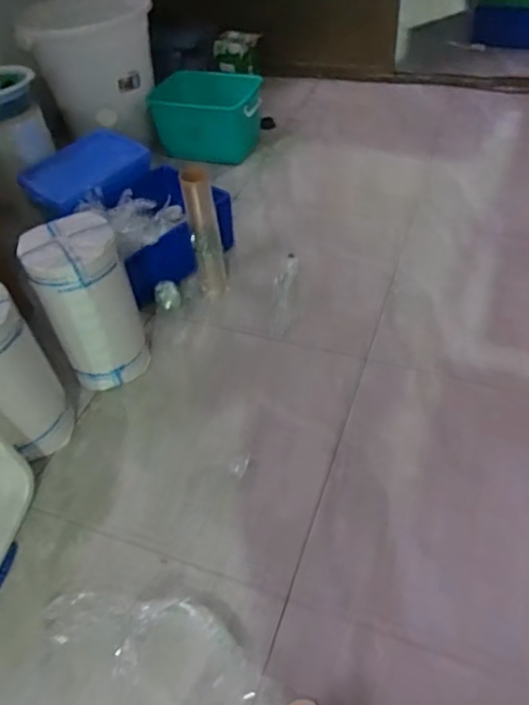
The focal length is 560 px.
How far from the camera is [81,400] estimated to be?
5.965 feet

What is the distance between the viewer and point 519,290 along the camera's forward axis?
6.395ft

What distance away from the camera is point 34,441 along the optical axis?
1631 mm

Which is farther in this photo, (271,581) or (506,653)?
(271,581)

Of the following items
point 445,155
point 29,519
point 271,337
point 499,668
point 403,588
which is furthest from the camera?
point 445,155

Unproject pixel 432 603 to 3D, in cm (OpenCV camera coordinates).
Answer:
(38.4, 57.3, 129.0)

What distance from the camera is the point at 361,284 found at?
6.710 ft

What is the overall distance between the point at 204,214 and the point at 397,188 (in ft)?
3.317

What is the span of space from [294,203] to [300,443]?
1285mm

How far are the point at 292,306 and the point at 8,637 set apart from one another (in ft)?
4.098

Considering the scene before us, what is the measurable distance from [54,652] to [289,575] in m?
0.562

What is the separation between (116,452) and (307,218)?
4.216 ft

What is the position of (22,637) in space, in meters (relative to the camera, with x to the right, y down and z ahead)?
(-0.561, 0.658, 1.308)

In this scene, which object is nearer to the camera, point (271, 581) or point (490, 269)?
point (271, 581)

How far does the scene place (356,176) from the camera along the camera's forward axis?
8.384 ft

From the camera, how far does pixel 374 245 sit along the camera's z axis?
2209 mm

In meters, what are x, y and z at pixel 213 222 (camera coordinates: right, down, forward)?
(-0.170, -0.440, 1.880)

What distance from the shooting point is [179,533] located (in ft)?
4.745

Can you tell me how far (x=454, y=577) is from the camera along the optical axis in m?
1.314

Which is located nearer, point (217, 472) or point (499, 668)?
point (499, 668)

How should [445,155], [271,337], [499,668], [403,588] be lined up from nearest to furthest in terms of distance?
1. [499,668]
2. [403,588]
3. [271,337]
4. [445,155]

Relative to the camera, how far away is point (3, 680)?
4.111 feet

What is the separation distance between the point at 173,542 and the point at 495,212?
1787mm
